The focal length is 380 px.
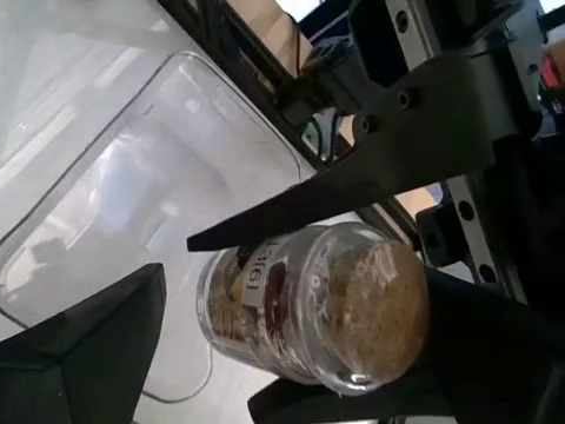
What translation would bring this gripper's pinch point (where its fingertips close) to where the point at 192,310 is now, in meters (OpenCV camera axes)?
(-0.096, 0.084, 0.283)

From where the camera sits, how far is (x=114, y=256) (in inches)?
13.78

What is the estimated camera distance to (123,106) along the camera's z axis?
385 millimetres

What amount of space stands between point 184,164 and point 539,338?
39.2cm

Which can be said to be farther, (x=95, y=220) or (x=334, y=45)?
(x=334, y=45)

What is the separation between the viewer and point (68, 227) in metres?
0.328

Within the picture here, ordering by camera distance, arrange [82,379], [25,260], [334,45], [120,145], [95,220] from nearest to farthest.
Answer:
[82,379] → [25,260] → [95,220] → [120,145] → [334,45]

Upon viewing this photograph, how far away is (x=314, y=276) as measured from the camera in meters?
0.087

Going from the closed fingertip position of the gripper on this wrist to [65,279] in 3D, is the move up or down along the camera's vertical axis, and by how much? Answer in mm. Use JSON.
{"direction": "down", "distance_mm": 40}

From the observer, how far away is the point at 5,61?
318 mm

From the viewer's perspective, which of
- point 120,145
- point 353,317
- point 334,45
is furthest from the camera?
point 334,45

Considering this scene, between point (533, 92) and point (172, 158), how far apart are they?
14.10 inches

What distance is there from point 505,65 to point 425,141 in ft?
0.101

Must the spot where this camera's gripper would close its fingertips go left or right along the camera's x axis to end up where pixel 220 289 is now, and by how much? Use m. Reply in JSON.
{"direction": "left", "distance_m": 0.021}

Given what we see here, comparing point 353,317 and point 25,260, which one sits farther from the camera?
point 25,260

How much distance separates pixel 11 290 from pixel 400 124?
32.4 centimetres

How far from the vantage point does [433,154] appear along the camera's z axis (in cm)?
10.2

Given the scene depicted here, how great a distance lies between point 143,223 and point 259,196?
15.9 cm

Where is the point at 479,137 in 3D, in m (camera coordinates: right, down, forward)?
(0.048, -0.018, 0.098)

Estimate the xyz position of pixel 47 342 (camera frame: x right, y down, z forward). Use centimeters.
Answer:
(-3.8, 2.1, 5.9)

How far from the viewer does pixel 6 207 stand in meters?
0.299

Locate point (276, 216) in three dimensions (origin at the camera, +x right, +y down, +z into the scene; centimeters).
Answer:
(-0.2, 0.1, 10.3)

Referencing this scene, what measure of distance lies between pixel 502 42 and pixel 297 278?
87 millimetres

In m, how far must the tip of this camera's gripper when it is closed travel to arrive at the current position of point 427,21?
0.089

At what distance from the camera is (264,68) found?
512 millimetres

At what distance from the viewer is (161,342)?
36.4 centimetres

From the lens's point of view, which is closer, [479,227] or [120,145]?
[479,227]
